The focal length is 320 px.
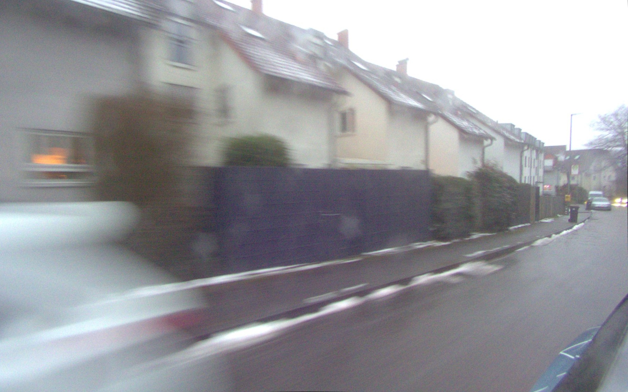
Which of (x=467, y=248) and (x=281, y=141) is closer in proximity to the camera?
(x=467, y=248)

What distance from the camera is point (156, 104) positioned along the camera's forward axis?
4809 mm

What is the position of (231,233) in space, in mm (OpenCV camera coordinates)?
(-1213, 616, 5041)

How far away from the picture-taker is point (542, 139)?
55.9 meters

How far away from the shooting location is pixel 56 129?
22.7ft

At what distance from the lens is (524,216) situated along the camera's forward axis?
1500 cm

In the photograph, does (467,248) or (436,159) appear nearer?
(467,248)

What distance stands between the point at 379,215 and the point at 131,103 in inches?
210

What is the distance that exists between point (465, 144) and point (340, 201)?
47.3 ft

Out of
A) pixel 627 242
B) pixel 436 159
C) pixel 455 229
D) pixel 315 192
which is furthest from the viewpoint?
pixel 436 159

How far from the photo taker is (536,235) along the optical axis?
10961 millimetres

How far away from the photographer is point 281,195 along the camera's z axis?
5.64 meters

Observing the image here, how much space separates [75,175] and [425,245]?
26.5 feet

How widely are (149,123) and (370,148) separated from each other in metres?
11.3

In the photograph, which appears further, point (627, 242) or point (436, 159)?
point (436, 159)

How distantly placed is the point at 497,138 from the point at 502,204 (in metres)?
12.6

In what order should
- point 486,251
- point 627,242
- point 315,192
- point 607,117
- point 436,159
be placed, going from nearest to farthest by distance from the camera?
point 315,192
point 486,251
point 627,242
point 436,159
point 607,117

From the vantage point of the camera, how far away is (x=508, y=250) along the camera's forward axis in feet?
28.1

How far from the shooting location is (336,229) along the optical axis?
6.60m

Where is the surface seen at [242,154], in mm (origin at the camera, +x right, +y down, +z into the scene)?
(-1768, -973, 8575)

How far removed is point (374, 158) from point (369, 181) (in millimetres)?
7442

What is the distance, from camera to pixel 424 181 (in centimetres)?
874

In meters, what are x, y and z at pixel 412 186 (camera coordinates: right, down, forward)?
(2.62, -0.14, 8.30)
